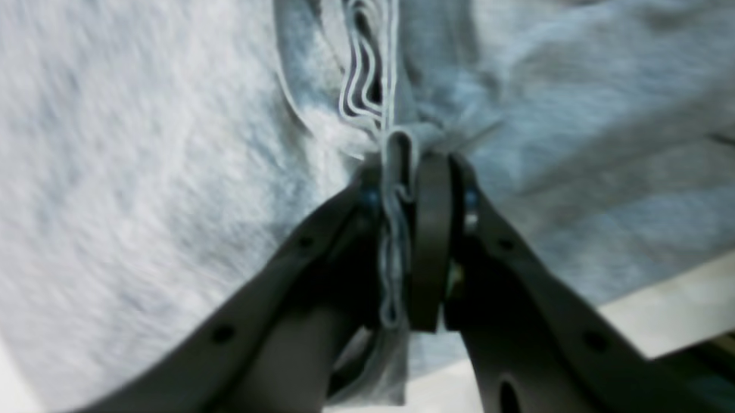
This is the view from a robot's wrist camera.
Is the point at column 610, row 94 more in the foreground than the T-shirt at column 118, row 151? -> Yes
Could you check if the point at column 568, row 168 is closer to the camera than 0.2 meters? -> Yes
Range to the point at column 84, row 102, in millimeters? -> 169 millimeters
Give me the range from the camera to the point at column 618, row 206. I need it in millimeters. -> 160 millimeters
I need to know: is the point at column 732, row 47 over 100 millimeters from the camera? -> Yes
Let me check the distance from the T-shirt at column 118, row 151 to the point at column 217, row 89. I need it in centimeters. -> 4.8 centimeters
